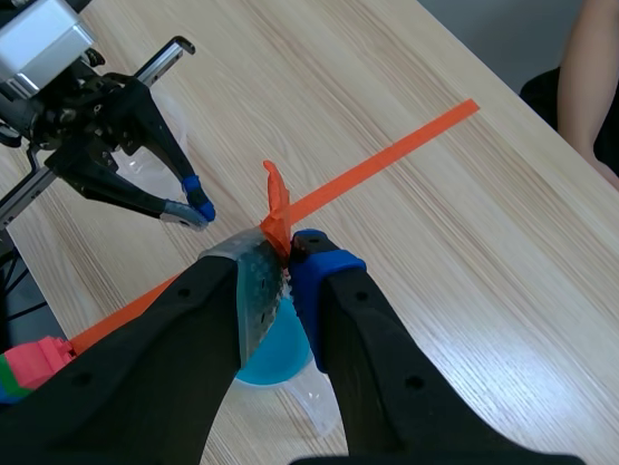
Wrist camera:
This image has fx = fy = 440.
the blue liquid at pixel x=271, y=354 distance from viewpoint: 394 mm
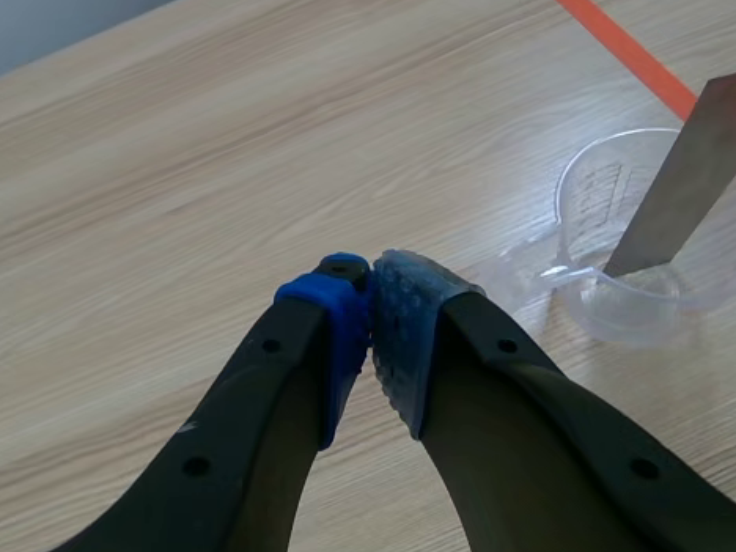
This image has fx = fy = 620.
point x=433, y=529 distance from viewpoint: 313 mm
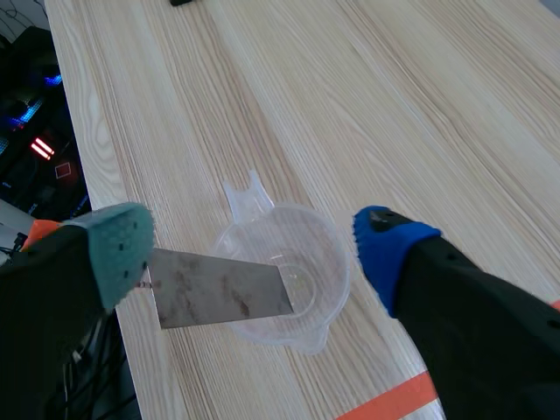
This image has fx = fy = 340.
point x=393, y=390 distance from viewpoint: 268 mm
